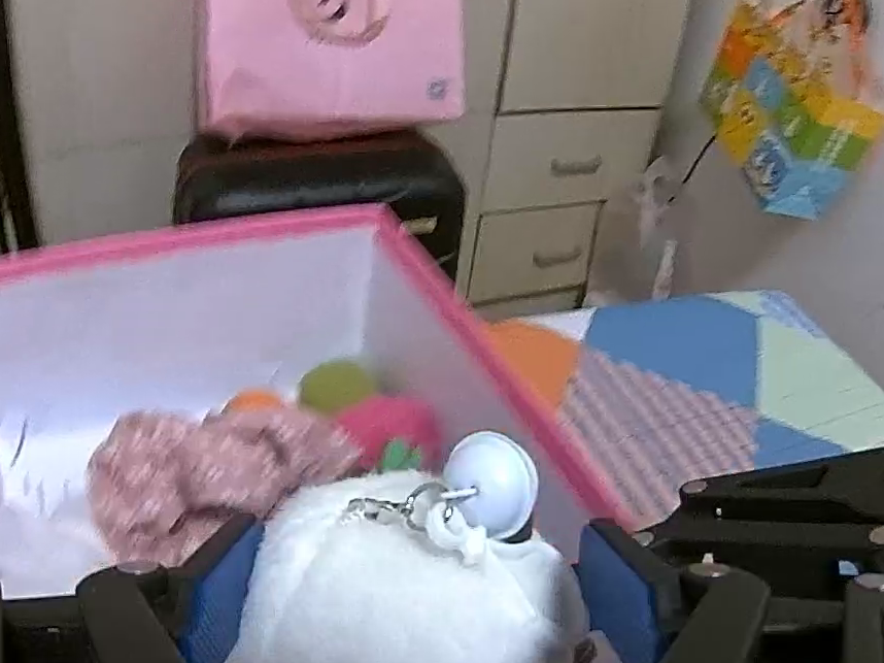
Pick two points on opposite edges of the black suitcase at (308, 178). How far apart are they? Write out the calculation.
Real size ~ 37.3 cm
Edges: (181, 153), (464, 210)
Size in pixels = sqrt((464 - 181)**2 + (210 - 153)**2) = 289 px
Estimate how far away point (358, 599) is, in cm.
13.4
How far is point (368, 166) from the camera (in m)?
0.922
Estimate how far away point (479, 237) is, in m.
1.319
